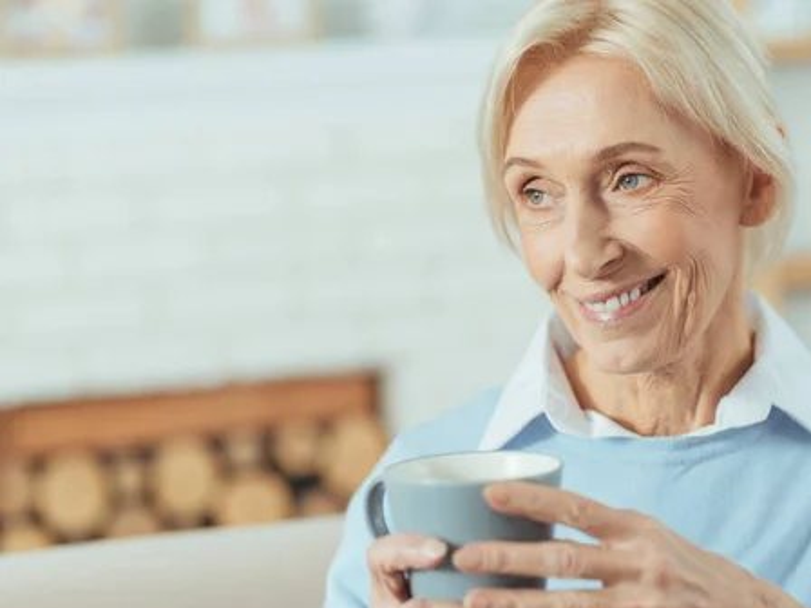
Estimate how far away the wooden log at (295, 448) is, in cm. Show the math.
Edges: (295, 420), (295, 477)
True size ≈ 13.0 cm
Apparent size = 477 − 420 = 57 px
Focal length ≈ 1480 px
Distance from the camera = focal length × true size ÷ apparent size = 1480 × 13.0 ÷ 57 = 337.5 cm
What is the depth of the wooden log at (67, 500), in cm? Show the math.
Edges: (71, 451), (71, 538)
True size ≈ 18.8 cm
Apparent size = 538 − 451 = 87 px
Distance from the camera = focal length × true size ÷ apparent size = 1480 × 18.8 ÷ 87 = 319.8 cm
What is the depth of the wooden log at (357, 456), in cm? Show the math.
Edges: (377, 418), (327, 491)
True size ≈ 19.8 cm
Apparent size = √((377 − 327)² + (491 − 418)²) = 88 px
Distance from the camera = focal length × true size ÷ apparent size = 1480 × 19.8 ÷ 88 = 333.0 cm
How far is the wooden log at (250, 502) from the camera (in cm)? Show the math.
Edges: (217, 503), (292, 496)
True size ≈ 17.1 cm
Apparent size = √((292 − 217)² + (503 − 496)²) = 75 px
Distance from the camera = focal length × true size ÷ apparent size = 1480 × 17.1 ÷ 75 = 337.4 cm
